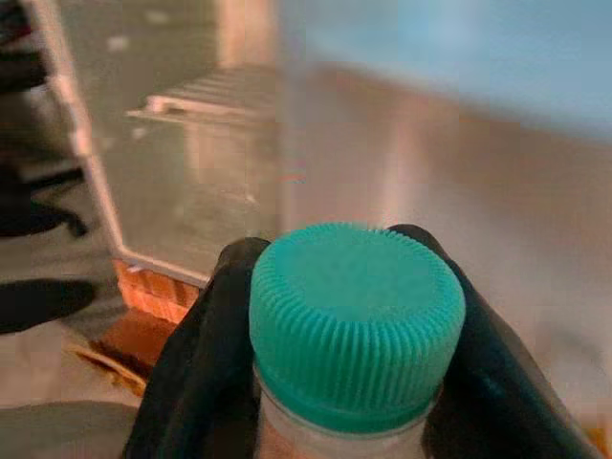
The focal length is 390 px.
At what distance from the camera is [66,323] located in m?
0.866

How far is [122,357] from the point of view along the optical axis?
731mm

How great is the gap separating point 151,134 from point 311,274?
649 mm

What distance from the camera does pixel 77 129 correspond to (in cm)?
54.6

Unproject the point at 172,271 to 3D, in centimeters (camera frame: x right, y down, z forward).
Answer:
(-22.5, 7.6, 64.9)

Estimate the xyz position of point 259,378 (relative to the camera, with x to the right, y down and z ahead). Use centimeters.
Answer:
(-0.7, 2.4, 6.1)

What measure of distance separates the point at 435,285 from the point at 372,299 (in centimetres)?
1.1

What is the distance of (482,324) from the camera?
0.062 m

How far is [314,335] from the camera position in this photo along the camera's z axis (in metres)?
0.054

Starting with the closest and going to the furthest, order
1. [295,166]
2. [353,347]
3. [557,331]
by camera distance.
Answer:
1. [353,347]
2. [557,331]
3. [295,166]

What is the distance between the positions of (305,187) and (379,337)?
0.234m

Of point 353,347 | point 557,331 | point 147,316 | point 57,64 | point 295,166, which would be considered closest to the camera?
point 353,347

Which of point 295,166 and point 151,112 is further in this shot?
point 151,112

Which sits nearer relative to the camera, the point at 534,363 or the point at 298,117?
the point at 534,363

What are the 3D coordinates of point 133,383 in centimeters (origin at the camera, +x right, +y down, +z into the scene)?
(-32.5, 29.6, 72.2)

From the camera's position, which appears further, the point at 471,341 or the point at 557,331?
the point at 557,331

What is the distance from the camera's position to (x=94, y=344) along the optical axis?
765mm

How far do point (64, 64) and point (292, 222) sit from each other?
43.1 centimetres

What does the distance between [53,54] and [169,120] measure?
165 millimetres

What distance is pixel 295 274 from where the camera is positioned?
0.201 ft

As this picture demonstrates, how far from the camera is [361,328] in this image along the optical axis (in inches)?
2.12

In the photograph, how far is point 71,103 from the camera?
52.8 cm
